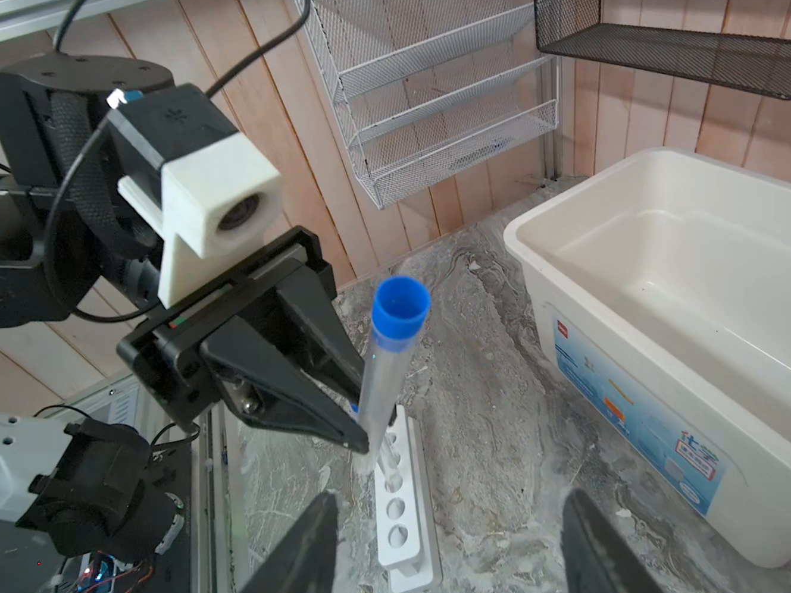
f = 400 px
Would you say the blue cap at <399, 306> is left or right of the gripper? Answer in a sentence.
To line up with the blue cap at <399, 306>, the gripper must shift left.
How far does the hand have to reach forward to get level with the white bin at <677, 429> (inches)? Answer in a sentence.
The approach depth from the fingertips to the white bin at <677, 429> is about 6.2 inches.
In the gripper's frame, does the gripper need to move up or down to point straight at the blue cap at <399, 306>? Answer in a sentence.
To aim directly at the blue cap at <399, 306>, the end effector must shift, in its own frame, up.
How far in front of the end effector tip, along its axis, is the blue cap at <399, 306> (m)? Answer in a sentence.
Depth-wise, along the approach, the blue cap at <399, 306> lies in front of the fingers by 0.039 meters.
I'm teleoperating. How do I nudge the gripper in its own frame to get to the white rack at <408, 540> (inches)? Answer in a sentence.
In gripper coordinates, the offset from the fingertips to the white rack at <408, 540> is 1.2 inches to the left, 9.6 inches down and 5.8 inches forward.
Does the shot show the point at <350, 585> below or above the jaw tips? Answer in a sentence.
The point at <350, 585> appears below the jaw tips in the shot.
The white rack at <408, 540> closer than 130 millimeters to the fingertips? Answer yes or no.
No
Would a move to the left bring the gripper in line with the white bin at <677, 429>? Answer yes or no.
No
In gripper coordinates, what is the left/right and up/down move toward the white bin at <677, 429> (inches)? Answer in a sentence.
The alignment correction needed for the white bin at <677, 429> in the tool frame is 6.9 inches to the right and 5.4 inches down.
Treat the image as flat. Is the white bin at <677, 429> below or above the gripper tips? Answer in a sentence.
In the image, the white bin at <677, 429> is above the gripper tips.
